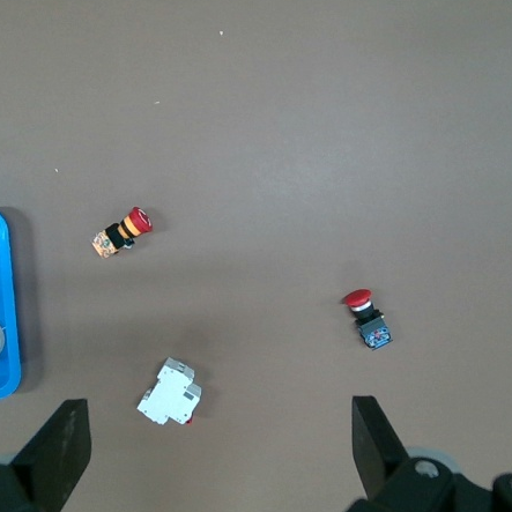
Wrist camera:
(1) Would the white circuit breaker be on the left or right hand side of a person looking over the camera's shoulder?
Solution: left
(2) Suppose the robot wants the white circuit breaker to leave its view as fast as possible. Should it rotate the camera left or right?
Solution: right
